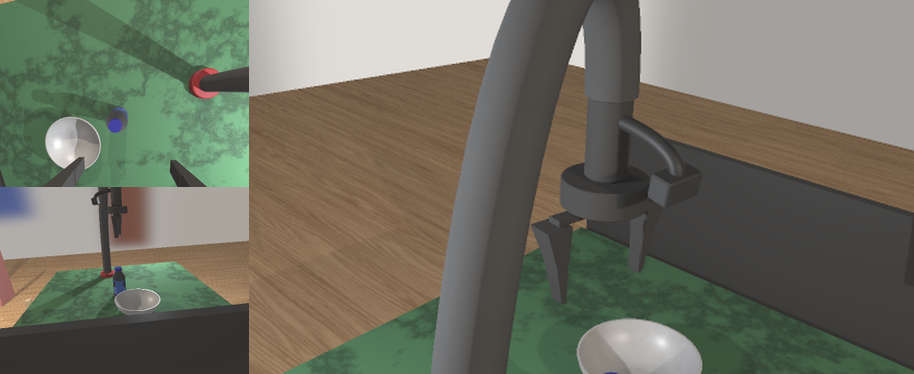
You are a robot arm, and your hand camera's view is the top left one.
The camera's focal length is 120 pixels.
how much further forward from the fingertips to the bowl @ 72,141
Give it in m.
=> 0.260 m
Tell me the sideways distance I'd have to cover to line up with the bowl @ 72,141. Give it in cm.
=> left 18.9 cm
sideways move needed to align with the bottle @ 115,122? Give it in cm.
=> left 2.6 cm
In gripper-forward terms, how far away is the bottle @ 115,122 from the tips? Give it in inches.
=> 5.2 in
